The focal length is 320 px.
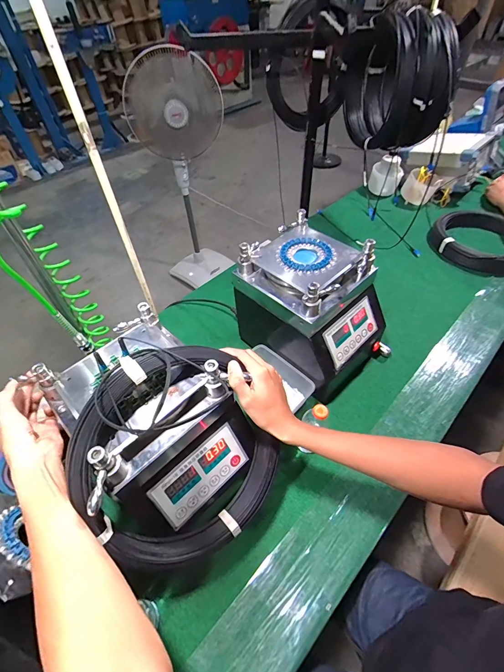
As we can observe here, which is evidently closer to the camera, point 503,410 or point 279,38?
point 279,38

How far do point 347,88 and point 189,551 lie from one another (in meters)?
1.364

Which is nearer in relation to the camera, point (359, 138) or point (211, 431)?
point (211, 431)

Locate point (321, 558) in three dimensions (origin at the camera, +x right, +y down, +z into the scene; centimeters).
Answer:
(11.8, 37.9, 54.5)

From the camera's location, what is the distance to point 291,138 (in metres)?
1.077

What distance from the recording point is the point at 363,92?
1.086 m

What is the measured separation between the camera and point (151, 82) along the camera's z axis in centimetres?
141.4

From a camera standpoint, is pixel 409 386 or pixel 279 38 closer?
pixel 409 386

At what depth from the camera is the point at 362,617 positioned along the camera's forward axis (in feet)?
1.863

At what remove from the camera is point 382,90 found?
3.446ft

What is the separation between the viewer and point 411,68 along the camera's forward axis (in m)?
0.816

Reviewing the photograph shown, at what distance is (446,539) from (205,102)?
2.116m

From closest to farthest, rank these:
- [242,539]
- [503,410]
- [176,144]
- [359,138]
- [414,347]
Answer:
[242,539]
[414,347]
[359,138]
[503,410]
[176,144]

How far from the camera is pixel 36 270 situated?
70.2cm

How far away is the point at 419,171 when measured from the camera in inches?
48.96

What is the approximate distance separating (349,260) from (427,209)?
860mm

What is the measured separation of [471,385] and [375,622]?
52.0cm

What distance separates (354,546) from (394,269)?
0.781 metres

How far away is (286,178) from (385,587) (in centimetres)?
122.1

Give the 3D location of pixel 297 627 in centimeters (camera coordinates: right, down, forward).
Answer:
(7.1, 45.0, 49.4)

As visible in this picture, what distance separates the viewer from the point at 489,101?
1529 mm

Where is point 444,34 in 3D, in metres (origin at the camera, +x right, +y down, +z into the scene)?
(0.477, -0.744, 0.792)

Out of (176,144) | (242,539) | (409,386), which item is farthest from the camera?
(176,144)
